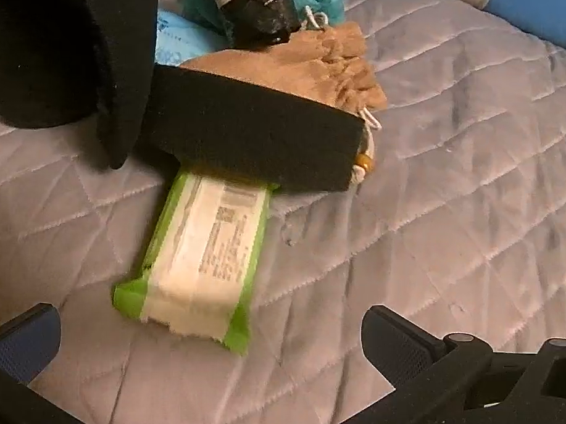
Suppose something hits the tan pouch on the side opposite the green wipes pack. Does the tan pouch move right or left in the image?
Left.
Which horizontal direction in the image must a gripper holding the green wipes pack go to deliver it to the tan pouch, right or left?
Right.
